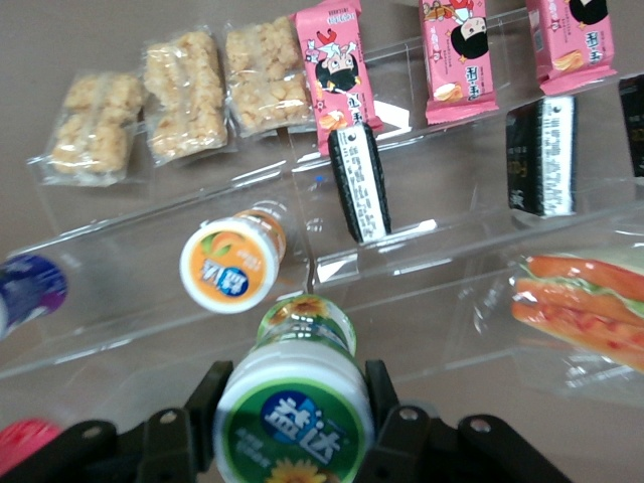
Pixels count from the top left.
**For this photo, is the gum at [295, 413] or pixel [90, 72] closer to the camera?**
The gum at [295, 413] sits closer.

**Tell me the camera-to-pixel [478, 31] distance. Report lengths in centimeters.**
Depth: 30.1 cm.

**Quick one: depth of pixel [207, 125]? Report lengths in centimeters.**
Its depth is about 32.5 cm.

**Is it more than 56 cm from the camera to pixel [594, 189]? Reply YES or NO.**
NO

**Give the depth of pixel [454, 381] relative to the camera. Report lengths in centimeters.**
About 41.5 cm.

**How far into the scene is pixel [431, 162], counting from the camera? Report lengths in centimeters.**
Somewhere near 38.0 cm.

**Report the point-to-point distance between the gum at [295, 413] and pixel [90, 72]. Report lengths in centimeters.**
~39.3 cm

